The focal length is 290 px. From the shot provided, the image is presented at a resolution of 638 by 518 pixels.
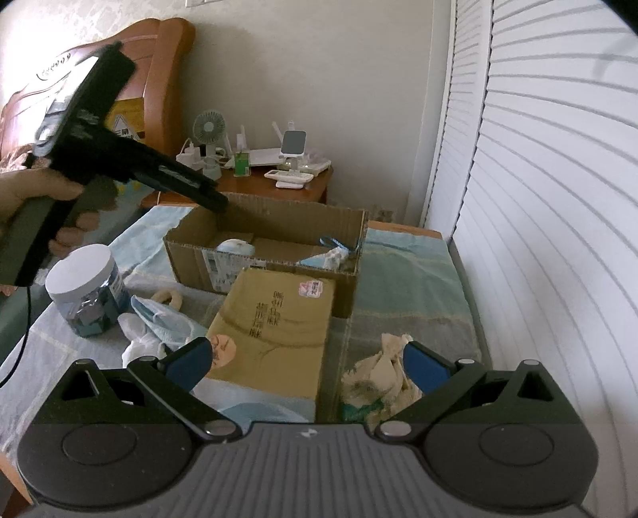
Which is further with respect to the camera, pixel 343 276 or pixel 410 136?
pixel 410 136

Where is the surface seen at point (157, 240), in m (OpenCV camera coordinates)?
(-0.250, -0.054, 0.441)

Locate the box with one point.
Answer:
(279, 207)

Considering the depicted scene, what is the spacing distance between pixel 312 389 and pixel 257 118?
962 millimetres

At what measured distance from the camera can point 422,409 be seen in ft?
0.204

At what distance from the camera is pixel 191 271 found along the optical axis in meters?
0.331

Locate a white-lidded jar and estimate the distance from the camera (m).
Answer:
[86, 291], 0.250 m

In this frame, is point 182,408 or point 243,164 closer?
point 182,408

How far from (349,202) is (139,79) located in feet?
2.927

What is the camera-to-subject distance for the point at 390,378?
197 millimetres

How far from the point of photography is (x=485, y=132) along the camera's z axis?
1.169 feet

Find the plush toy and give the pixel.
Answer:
(235, 247)

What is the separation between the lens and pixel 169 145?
83.7cm

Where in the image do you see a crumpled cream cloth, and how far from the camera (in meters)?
(379, 371), 0.203 meters

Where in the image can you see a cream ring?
[170, 299]

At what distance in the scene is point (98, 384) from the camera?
0.060 metres

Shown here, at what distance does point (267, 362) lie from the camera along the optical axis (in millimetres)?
201

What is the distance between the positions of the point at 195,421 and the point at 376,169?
39.41 inches

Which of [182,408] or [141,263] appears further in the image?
[141,263]

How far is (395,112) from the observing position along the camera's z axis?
0.818m

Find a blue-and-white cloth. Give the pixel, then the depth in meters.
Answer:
[160, 323], 0.247 meters

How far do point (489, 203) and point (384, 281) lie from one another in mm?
185

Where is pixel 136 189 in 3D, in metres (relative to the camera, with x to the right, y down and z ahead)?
(-0.562, -0.272, 0.817)
